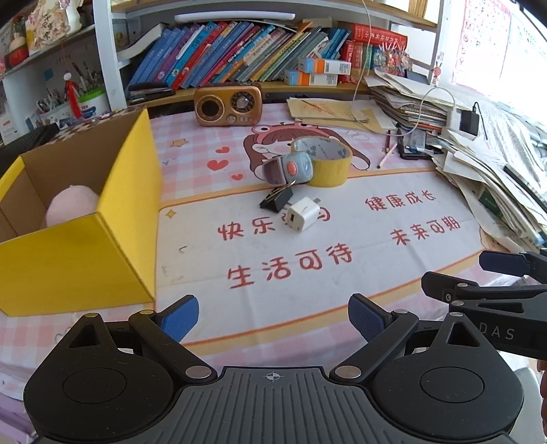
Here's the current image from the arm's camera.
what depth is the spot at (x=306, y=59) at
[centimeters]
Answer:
54.2 cm
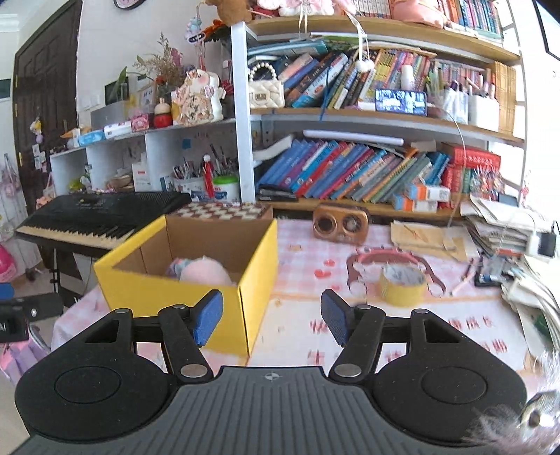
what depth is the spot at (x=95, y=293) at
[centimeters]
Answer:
44.1 cm
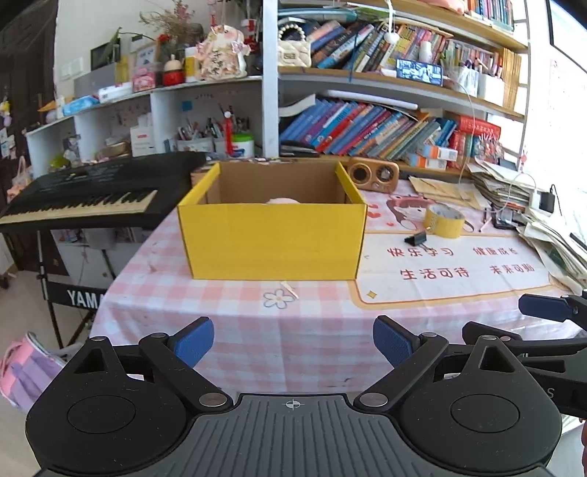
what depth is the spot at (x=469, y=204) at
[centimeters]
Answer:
65.2 cm
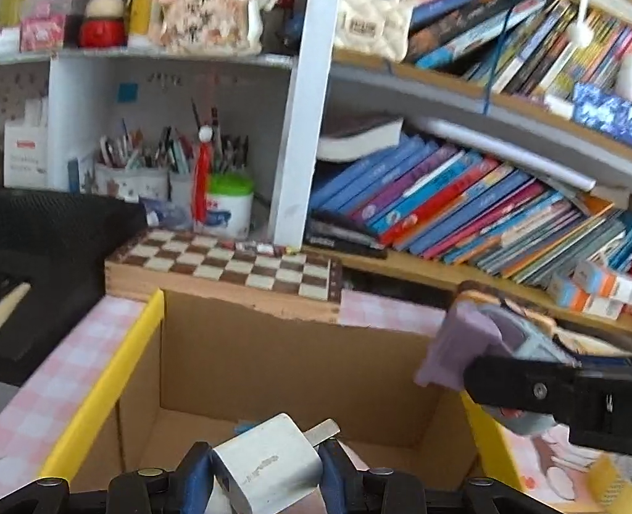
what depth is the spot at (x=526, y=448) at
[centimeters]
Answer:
40.4 cm
